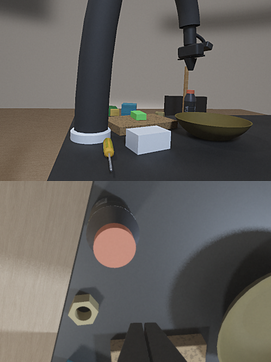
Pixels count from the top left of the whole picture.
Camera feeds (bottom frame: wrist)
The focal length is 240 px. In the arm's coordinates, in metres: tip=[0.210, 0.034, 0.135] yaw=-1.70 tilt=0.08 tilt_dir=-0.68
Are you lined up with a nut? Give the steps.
Nut: pixel (81, 316)
Spot straight below the gripper: (125, 256)
Gap right in the picture ~ -0.049 m
Gap up in the picture ~ -0.110 m
Picture right, in the arm's axes = (cos(yaw), sin(yaw)) = (cos(-1.70), sin(-1.70)) = (-0.129, -0.992)
Picture up, in the arm's axes = (-sin(yaw), cos(yaw)) = (0.992, -0.129)
Move = gap right * picture right + gap up * picture up = -0.049 * (-0.129, -0.992) + (-0.110) * (0.992, -0.129) = (-0.103, 0.063) m
Goal = tip + move = (0.210, 0.034) + (-0.103, 0.063) = (0.107, 0.097) m
Length of the move = sqrt((-0.103)**2 + 0.063**2) = 0.121 m
Lined up (within 0.02 m)? 0.121 >= 0.02, so no
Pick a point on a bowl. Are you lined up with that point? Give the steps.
Bowl: pixel (255, 329)
Spot straight below the gripper: (125, 256)
Gap right in the picture ~ 0.180 m
Gap up in the picture ~ -0.148 m
Picture right, in the arm's axes = (cos(yaw), sin(yaw)) = (cos(-1.70), sin(-1.70)) = (-0.129, -0.992)
Picture up, in the arm's axes = (-sin(yaw), cos(yaw)) = (0.992, -0.129)
Move = gap right * picture right + gap up * picture up = 0.180 * (-0.129, -0.992) + (-0.148) * (0.992, -0.129) = (-0.170, -0.159) m
Goal = tip + move = (0.210, 0.034) + (-0.170, -0.159) = (0.040, -0.125) m
Length of the move = sqrt((-0.170)**2 + (-0.159)**2) = 0.233 m
Lined up (within 0.02 m)? 0.233 >= 0.02, so no
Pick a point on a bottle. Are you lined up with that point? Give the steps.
Bottle: pixel (112, 232)
Spot straight below the gripper: (125, 256)
Gap right in the picture ~ -0.009 m
Gap up in the picture ~ 0.026 m
Picture right, in the arm's axes = (cos(yaw), sin(yaw)) = (cos(-1.70), sin(-1.70)) = (-0.129, -0.992)
Picture up, in the arm's axes = (-sin(yaw), cos(yaw)) = (0.992, -0.129)
Move = gap right * picture right + gap up * picture up = -0.009 * (-0.129, -0.992) + 0.026 * (0.992, -0.129) = (0.027, 0.006) m
Goal = tip + move = (0.210, 0.034) + (0.027, 0.006) = (0.237, 0.040) m
Length of the move = sqrt(0.027**2 + 0.006**2) = 0.028 m
Lined up (within 0.02 m)? 0.028 >= 0.02, so no
